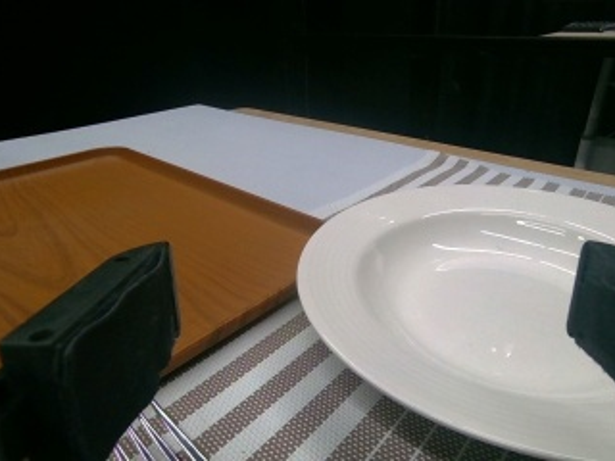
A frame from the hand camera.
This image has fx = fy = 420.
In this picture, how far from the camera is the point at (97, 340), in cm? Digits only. 6.5
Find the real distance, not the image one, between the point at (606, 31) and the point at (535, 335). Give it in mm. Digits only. 1352
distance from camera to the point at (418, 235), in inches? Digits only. 10.3
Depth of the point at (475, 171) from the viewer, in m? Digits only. 0.409
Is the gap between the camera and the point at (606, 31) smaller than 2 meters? Yes.
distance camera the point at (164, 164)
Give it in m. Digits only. 0.436
